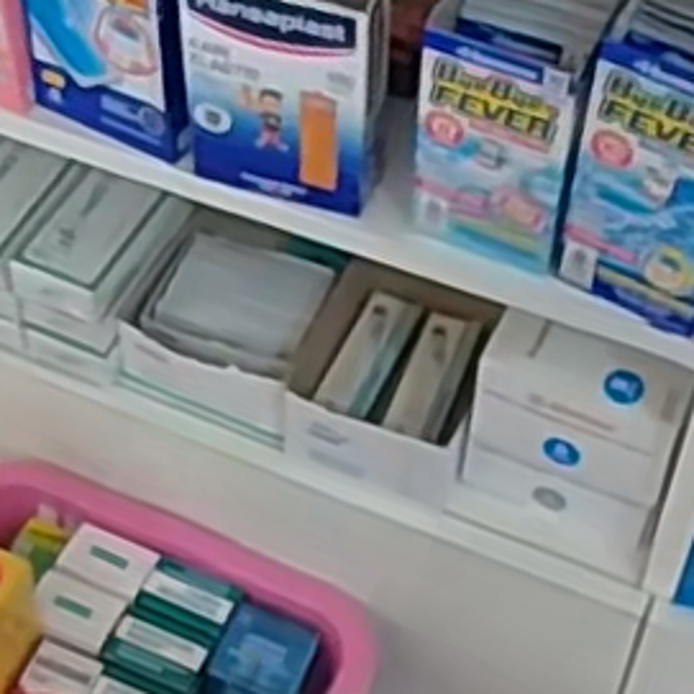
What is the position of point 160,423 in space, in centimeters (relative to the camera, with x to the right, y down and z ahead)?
(-12.2, 5.0, 96.9)

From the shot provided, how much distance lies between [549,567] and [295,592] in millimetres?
180

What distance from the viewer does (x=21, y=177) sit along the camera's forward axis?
939mm

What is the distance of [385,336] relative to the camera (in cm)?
97.2

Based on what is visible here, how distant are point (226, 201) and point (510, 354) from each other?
180 millimetres

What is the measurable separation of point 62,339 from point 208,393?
0.342 ft

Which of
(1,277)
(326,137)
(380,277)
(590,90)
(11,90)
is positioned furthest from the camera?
(380,277)

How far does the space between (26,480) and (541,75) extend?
0.53 m

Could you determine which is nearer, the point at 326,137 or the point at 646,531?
the point at 326,137

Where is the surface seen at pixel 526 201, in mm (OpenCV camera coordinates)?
(85, -70, 709)

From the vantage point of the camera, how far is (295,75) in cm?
70.2

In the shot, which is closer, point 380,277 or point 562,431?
point 562,431

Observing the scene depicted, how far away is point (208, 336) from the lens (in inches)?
37.24

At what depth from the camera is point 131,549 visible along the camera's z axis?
101.3 centimetres

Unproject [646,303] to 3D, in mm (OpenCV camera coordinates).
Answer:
(142, -22, 720)

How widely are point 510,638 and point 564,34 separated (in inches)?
17.75

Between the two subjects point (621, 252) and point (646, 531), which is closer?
point (621, 252)

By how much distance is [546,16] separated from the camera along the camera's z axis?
0.70 m

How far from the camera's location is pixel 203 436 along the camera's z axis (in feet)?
3.15

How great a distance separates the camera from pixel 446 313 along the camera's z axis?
3.239 feet

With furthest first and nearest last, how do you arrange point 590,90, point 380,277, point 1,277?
point 380,277, point 1,277, point 590,90

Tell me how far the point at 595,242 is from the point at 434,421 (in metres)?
0.25

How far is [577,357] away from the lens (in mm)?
833
